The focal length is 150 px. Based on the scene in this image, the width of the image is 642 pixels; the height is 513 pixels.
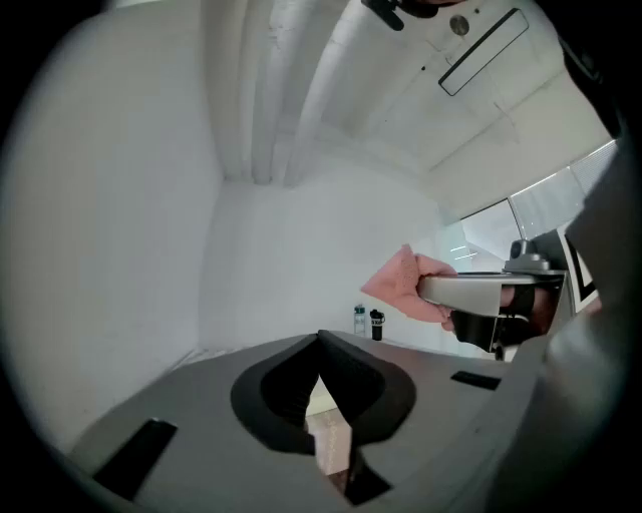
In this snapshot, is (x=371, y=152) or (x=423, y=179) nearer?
(x=371, y=152)

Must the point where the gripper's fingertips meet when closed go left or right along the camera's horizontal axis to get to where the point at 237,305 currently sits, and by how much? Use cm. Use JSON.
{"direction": "left", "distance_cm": 51.4}

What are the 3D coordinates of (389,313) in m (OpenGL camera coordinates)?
(0.563, -0.473, -1.140)

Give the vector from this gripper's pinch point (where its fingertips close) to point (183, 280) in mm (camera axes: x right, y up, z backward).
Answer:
(-691, -66, -480)

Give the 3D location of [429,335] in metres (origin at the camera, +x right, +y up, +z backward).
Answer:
(1.103, -0.808, -1.240)

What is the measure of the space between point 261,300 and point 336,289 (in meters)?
0.51

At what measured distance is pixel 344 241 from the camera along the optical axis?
116.0 centimetres

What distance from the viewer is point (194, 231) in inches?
26.46

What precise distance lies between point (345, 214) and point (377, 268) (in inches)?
20.39

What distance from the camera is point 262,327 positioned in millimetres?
836

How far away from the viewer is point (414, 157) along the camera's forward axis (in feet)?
7.55

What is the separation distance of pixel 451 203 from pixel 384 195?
63.85 inches

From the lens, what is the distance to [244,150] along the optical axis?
77.6 centimetres

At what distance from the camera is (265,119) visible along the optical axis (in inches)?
22.26

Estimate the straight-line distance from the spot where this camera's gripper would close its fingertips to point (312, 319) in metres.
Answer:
0.91

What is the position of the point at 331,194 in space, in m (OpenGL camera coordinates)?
(0.088, 0.526, -1.243)

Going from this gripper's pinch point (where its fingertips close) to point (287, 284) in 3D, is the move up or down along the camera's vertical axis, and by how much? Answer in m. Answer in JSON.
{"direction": "down", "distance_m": 0.128}

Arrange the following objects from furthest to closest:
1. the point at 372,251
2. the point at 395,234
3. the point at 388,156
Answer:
the point at 388,156 → the point at 395,234 → the point at 372,251

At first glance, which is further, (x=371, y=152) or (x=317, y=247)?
(x=371, y=152)

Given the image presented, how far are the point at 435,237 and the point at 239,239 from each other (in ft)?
6.98

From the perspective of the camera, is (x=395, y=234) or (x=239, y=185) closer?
(x=239, y=185)

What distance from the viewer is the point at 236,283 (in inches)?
33.45

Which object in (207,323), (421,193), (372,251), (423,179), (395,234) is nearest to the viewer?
(207,323)

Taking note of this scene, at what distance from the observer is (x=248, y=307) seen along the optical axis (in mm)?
840

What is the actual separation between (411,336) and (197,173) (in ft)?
6.39

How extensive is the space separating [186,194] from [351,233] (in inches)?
43.52

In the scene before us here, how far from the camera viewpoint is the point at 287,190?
1.12 metres
